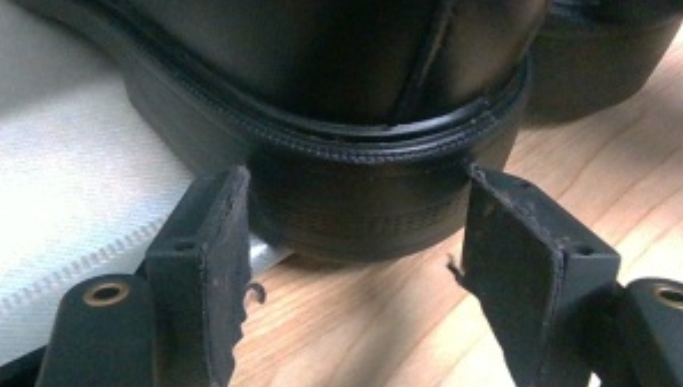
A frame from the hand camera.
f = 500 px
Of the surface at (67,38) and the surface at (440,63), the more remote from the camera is the surface at (67,38).
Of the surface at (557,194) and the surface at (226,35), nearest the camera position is the surface at (226,35).
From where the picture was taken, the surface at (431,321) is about 12.5cm away.
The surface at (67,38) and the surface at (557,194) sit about 16.8cm from each other.
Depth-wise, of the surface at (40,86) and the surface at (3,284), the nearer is the surface at (3,284).
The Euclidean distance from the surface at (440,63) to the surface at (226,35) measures 3.7cm.
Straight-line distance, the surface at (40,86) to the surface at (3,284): 6.8cm.
